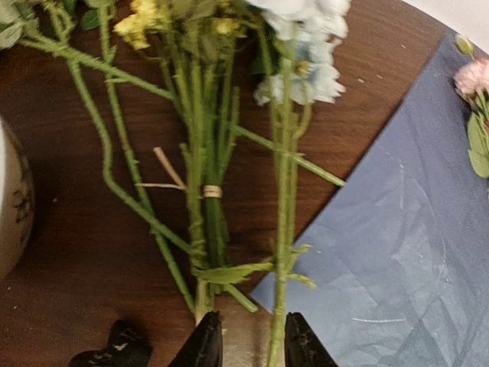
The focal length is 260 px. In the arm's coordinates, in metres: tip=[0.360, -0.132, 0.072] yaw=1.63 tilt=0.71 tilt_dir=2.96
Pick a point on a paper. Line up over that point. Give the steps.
Paper: at (396, 261)
Where the gripper would land: (233, 301)
Offset right in the image ≈ 0.128 m
Offset up in the image ≈ 0.020 m
Image right, in the arm's axes = (cos(yaw), sin(yaw)) = (cos(1.63), sin(1.63)) = (-0.059, 0.998)
Image up, in the arm's axes = (-sin(yaw), cos(yaw)) = (-0.998, -0.059)
Move = offset right * image right + offset up * image up = 0.128 * (-0.059, 0.998) + 0.020 * (-0.998, -0.059) = (-0.028, 0.127) m
Goal = tip + move = (0.360, -0.132) + (-0.028, 0.127) = (0.332, -0.005) m
Length of the move = sqrt((-0.028)^2 + 0.127^2) = 0.130 m
Already lined up (within 0.02 m)? 0.130 >= 0.02, so no
